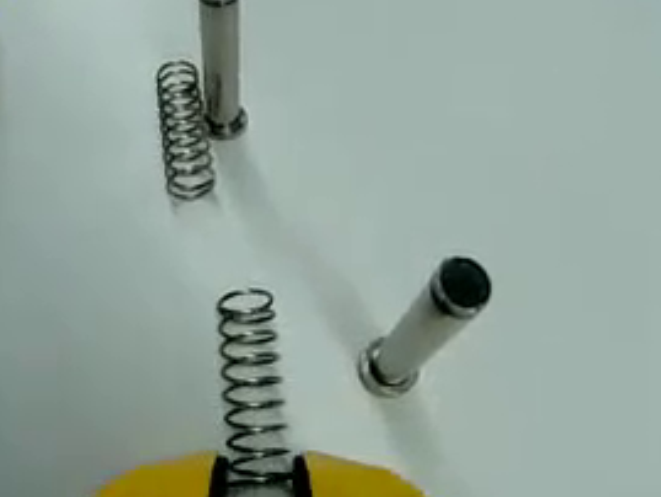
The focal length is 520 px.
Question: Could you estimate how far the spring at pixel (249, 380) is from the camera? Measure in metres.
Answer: The camera is 0.136 metres from the spring at pixel (249, 380).

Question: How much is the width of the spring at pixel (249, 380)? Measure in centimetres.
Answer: I'd estimate 1.6 centimetres.

